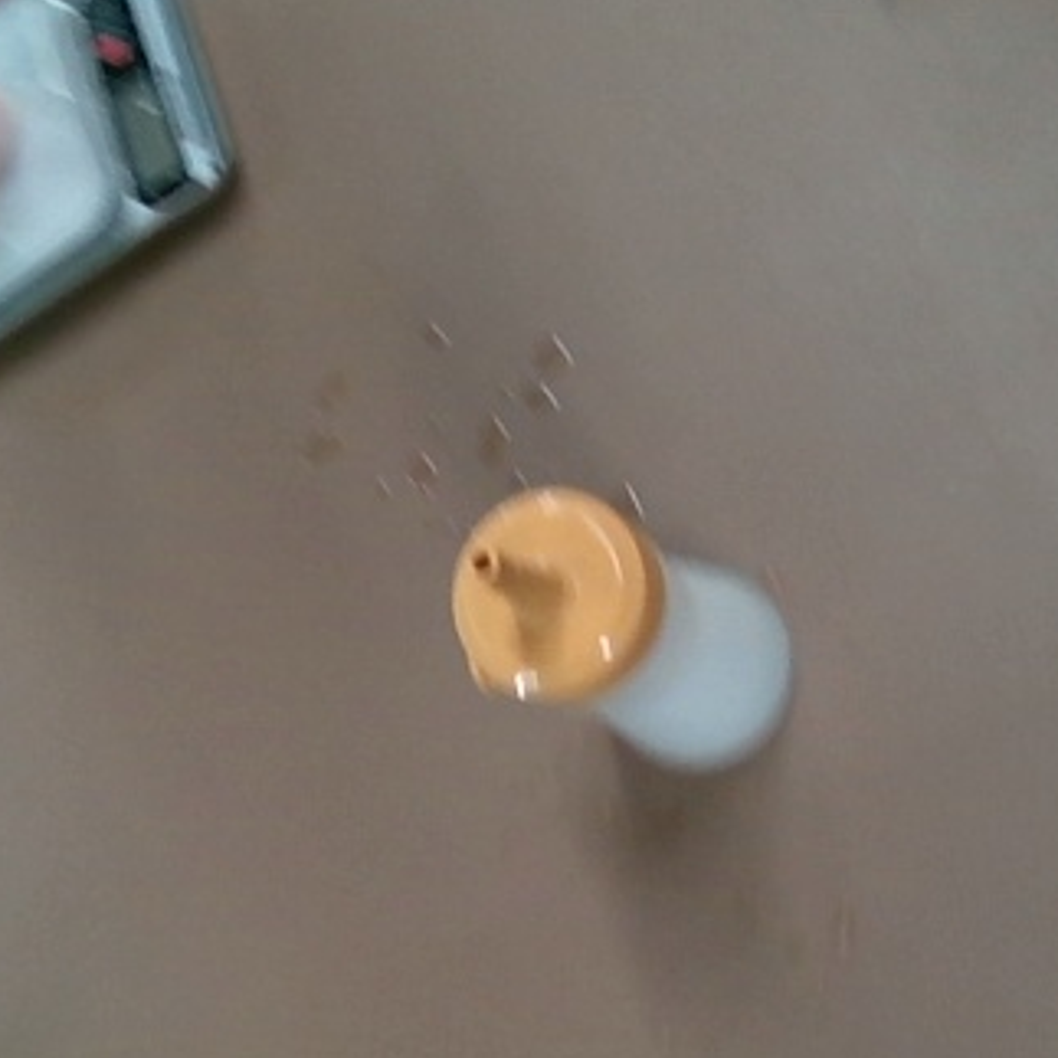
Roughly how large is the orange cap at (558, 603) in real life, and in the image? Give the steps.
Physical span ≈ 5.3 cm
Edge pixels: (558, 489), (558, 699)
Span in the image = 699 - 489 = 210 px
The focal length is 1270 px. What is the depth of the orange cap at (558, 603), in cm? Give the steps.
Depth = focal length * physical span / span in the image = 1270 * 5.3 / 210 = 32.1 cm
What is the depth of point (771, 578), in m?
0.461
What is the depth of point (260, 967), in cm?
53.8
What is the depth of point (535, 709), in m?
0.495
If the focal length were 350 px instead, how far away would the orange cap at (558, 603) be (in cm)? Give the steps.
Depth = focal length * physical span / span in the image = 350 * 5.3 / 210 = 8.8 cm
